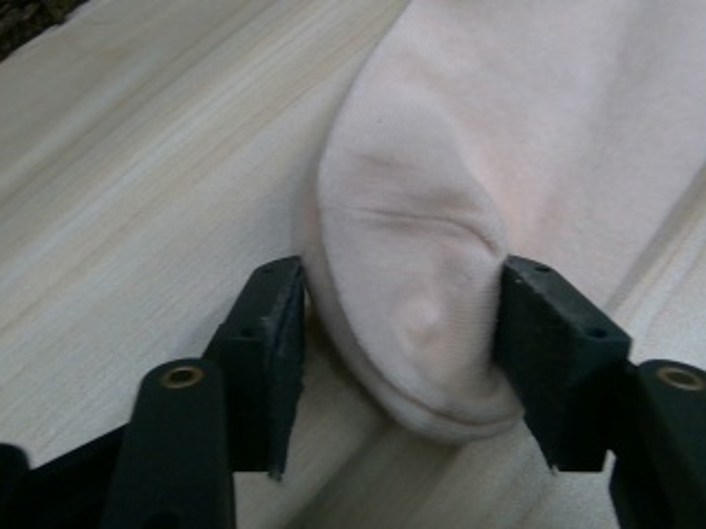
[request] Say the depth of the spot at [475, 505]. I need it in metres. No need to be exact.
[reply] About 0.10m.
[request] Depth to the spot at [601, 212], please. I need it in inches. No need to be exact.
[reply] 4in.
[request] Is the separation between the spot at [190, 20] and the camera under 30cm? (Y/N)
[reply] Y
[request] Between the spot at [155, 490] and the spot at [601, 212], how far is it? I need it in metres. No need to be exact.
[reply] About 0.11m apart.
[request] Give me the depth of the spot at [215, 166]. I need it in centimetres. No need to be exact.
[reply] About 13cm from the camera.
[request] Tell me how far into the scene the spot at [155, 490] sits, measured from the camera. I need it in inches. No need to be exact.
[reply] Depth: 2in.
